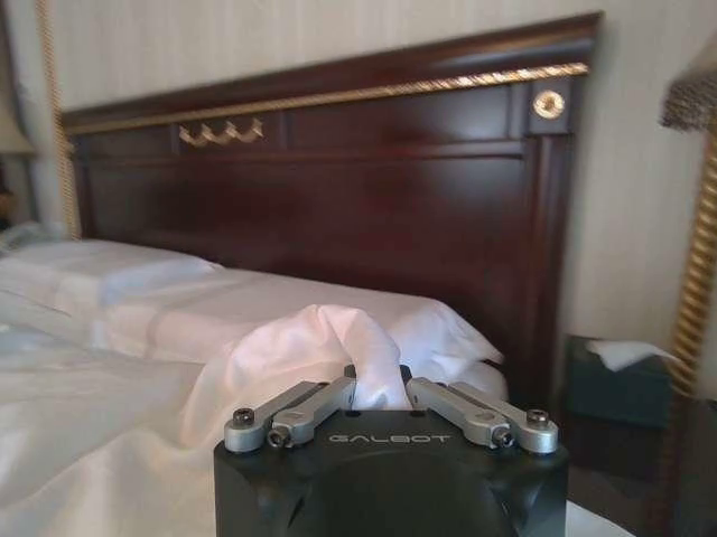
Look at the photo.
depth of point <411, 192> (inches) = 38.0
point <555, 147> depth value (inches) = 30.5
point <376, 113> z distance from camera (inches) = 38.7
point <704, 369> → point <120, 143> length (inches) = 70.7
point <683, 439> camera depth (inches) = 21.1
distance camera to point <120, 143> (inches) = 62.6
